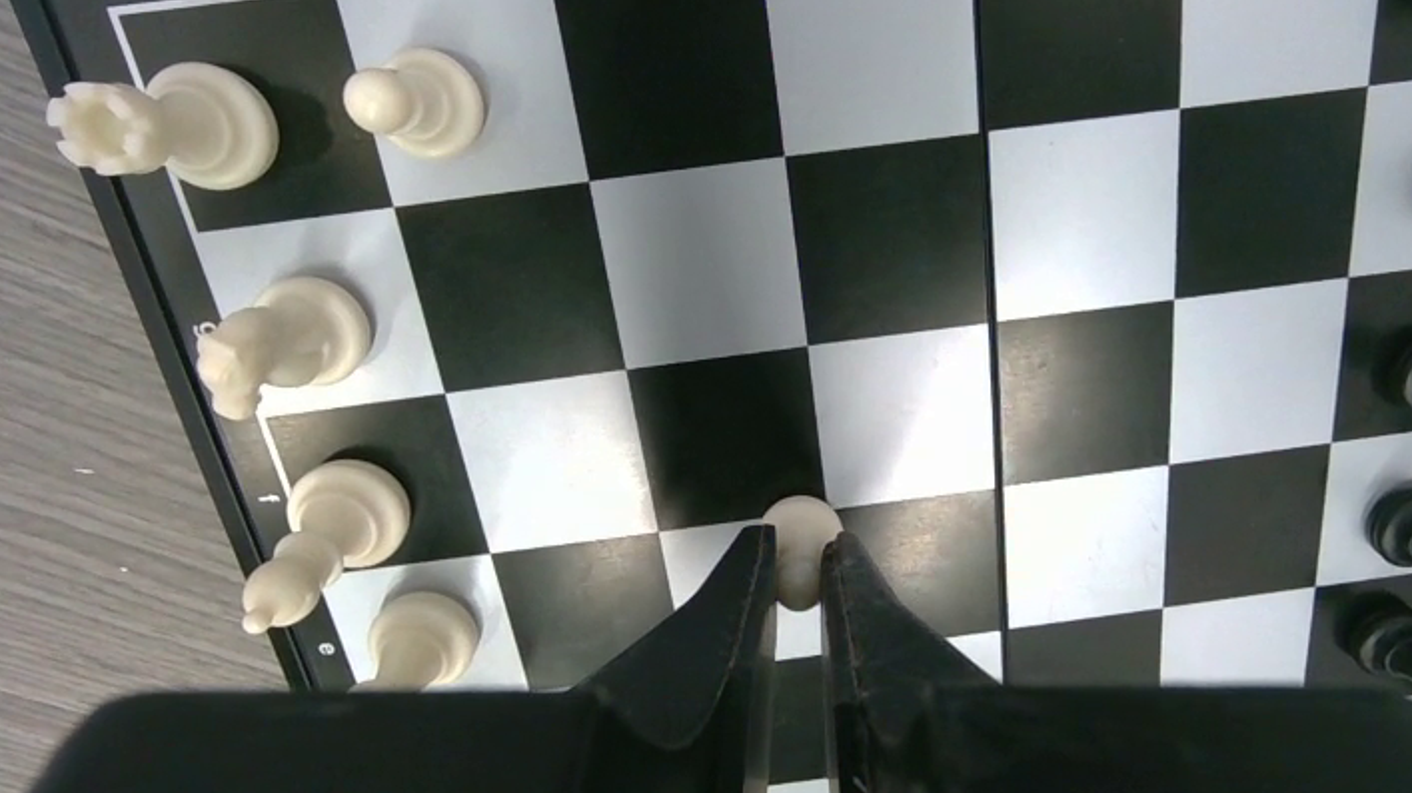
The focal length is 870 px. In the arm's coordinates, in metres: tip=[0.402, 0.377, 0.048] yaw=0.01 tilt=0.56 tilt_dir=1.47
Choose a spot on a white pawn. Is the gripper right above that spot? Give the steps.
White pawn: at (348, 506)
Where the gripper would land: (791, 514)
Error right in the image ≈ -0.076 m
Error up in the image ≈ 0.008 m
Image right, in the arm's axes = (cos(yaw), sin(yaw)) = (cos(0.01), sin(0.01)) = (1.000, 0.010)
Image up, in the arm's axes = (-sin(yaw), cos(yaw)) = (-0.010, 1.000)
Move = error right × image right + error up × image up = -0.076 × (1.000, 0.010) + 0.008 × (-0.010, 1.000) = (-0.076, 0.007) m
Goal = tip + move = (0.402, 0.377) + (-0.076, 0.007) = (0.326, 0.384) m
Length of the move = √((-0.076)² + 0.007²) = 0.076 m
Lined up (within 0.02 m)? 0.076 ≥ 0.02, so no
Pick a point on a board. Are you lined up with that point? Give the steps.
Board: at (937, 236)
Where the gripper would land: (791, 514)
Error right in the image ≈ 0.025 m
Error up in the image ≈ 0.051 m
Image right, in the arm's axes = (cos(yaw), sin(yaw)) = (cos(0.01), sin(0.01)) = (1.000, 0.010)
Image up, in the arm's axes = (-sin(yaw), cos(yaw)) = (-0.010, 1.000)
Move = error right × image right + error up × image up = 0.025 × (1.000, 0.010) + 0.051 × (-0.010, 1.000) = (0.024, 0.051) m
Goal = tip + move = (0.402, 0.377) + (0.024, 0.051) = (0.426, 0.428) m
Length of the move = √(0.024² + 0.051²) = 0.056 m
Lined up (within 0.02 m)? 0.056 ≥ 0.02, so no
